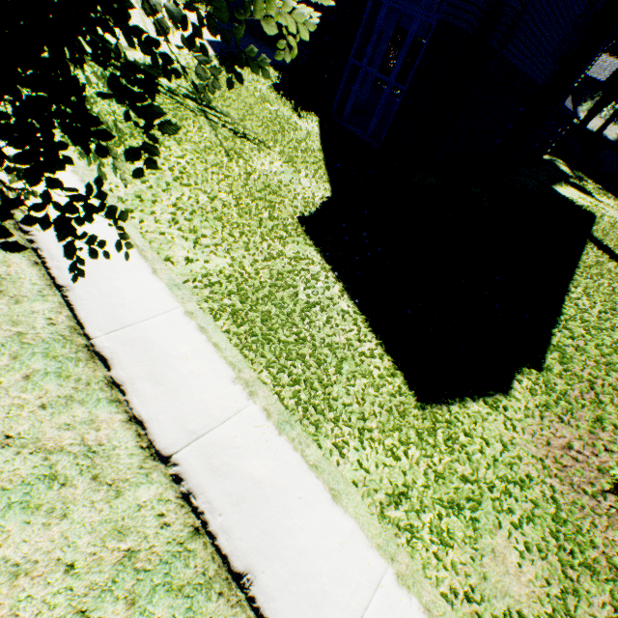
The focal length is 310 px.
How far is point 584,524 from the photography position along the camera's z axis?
4301 mm

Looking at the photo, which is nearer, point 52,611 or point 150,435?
point 52,611

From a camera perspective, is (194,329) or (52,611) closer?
(52,611)

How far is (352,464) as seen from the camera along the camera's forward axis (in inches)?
152

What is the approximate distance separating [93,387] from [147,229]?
322 centimetres

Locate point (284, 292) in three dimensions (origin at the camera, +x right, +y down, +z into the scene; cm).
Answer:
(-44, -30, 557)

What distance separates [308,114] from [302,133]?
137 cm

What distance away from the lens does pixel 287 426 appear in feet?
12.5

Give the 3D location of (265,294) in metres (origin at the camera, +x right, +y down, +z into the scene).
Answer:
(-0.75, -0.26, 5.30)

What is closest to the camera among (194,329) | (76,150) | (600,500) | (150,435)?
(150,435)

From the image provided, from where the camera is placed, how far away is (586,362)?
20.5 ft

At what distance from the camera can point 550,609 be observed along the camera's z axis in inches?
136

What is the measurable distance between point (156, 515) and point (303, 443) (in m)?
1.62

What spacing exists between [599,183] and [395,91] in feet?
70.1

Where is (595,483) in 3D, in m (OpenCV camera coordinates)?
(4.40, 2.68, 4.75)

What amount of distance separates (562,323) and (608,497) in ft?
12.3

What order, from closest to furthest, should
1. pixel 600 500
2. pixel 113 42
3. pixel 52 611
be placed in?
pixel 52 611
pixel 600 500
pixel 113 42

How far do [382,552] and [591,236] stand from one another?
15.9 m

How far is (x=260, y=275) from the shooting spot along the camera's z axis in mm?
5672

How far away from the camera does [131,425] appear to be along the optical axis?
128 inches

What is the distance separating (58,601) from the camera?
230 centimetres

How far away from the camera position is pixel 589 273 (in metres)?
9.61

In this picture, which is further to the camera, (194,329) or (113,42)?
(113,42)
